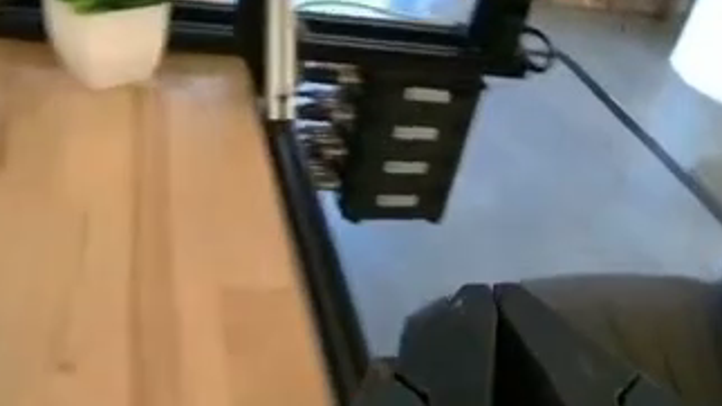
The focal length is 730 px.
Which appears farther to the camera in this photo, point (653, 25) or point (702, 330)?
point (653, 25)

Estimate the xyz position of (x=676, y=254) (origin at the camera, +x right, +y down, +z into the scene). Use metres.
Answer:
(0.941, 0.154, 2.094)

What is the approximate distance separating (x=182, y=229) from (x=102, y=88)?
180mm

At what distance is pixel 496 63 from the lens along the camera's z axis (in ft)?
2.458

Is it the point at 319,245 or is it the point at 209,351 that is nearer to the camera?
the point at 209,351

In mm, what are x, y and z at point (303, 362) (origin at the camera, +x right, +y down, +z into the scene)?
(-30, 87, 402)

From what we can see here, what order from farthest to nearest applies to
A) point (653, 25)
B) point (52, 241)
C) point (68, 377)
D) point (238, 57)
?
1. point (653, 25)
2. point (238, 57)
3. point (52, 241)
4. point (68, 377)

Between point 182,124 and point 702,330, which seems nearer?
point 182,124

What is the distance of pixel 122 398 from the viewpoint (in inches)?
14.29

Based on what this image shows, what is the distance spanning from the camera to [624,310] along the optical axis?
714 millimetres

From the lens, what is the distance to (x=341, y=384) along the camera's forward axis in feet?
1.278

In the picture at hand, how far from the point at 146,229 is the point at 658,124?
2721mm

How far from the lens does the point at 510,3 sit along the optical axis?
0.710 meters

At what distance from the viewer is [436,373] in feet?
0.245

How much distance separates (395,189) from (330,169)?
0.247ft

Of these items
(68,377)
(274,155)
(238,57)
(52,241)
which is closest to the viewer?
(68,377)

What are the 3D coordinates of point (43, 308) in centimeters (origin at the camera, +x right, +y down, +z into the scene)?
(-16.7, 5.6, 39.9)

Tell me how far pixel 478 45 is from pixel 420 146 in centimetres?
12.1

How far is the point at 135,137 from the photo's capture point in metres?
0.544

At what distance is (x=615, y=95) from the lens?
2962 millimetres

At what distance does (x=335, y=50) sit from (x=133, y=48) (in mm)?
199

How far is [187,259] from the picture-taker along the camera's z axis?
44.9 centimetres

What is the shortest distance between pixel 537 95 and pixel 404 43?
2.207m
